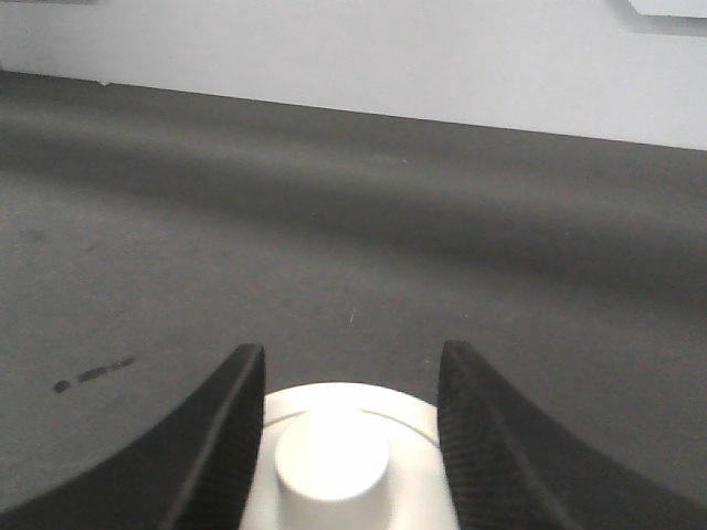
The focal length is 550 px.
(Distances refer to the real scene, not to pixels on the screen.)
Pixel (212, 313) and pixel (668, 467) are 23.9 cm apart.
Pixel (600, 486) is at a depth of 6.9 cm.
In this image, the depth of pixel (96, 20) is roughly 81.7 cm.
